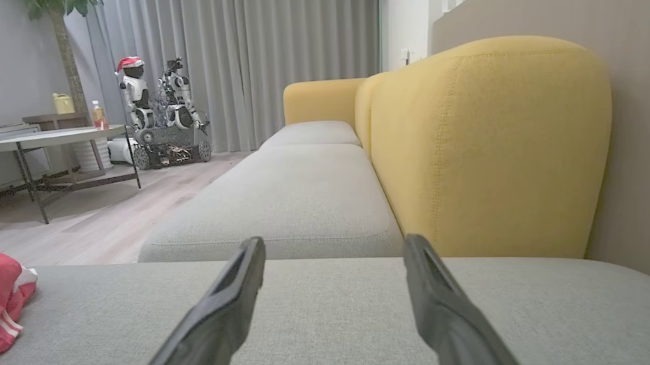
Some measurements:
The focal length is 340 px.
Prompt: As seen in the photo, which lies farther from the camera: the point at (504,82) or the point at (266,108)?
Response: The point at (266,108).

Prompt: From the camera, how far is the point at (243,3), in m? No need to be exact.
Response: 3.6 metres.

Prompt: For the log: distance between the point at (266,108) and the point at (623,257), in m? No need to be exact.
Response: 3.6 metres.

Prompt: For the point at (623,257) and the point at (248,107), which is farther from the camera?
Response: The point at (248,107).

Prompt: distance from camera to the point at (193,140), in m? No need to be exact.
Response: 3.5 metres.

